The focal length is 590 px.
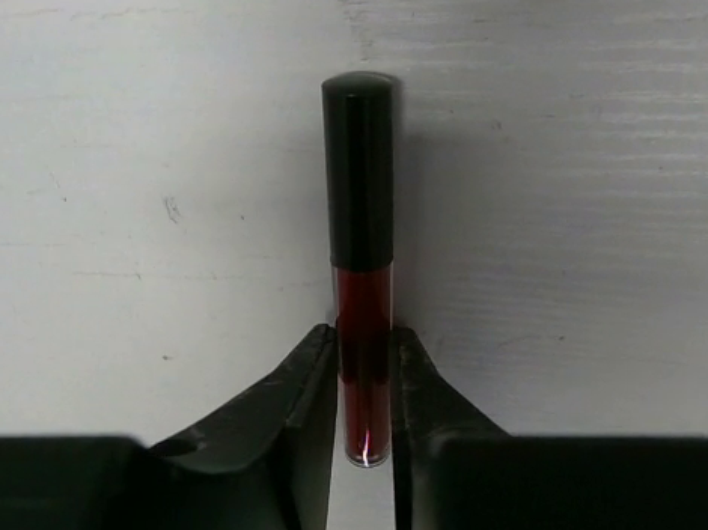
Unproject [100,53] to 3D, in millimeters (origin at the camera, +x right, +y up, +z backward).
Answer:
(-53, 44, -127)

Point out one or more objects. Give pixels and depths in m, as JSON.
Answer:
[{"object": "thin makeup stick", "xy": [363, 283], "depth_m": 0.131}]

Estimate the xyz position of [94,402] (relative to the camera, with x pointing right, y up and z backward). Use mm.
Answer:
(-84, -45, -196)

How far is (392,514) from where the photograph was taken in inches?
7.42

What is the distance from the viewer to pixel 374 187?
0.12 metres

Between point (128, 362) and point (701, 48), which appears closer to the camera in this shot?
point (701, 48)

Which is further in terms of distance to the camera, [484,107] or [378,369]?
[378,369]

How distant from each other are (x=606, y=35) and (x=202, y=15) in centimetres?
7.6

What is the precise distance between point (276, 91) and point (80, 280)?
8.4 centimetres

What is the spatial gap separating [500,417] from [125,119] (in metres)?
0.12

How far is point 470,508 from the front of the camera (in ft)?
0.10

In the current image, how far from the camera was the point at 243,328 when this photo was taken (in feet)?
0.53

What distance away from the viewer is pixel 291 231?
5.48 inches

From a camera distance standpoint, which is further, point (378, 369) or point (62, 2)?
point (378, 369)

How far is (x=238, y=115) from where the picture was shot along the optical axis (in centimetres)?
12.7

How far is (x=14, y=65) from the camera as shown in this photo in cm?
13.4

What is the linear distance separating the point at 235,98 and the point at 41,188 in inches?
2.44

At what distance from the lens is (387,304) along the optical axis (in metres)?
0.14
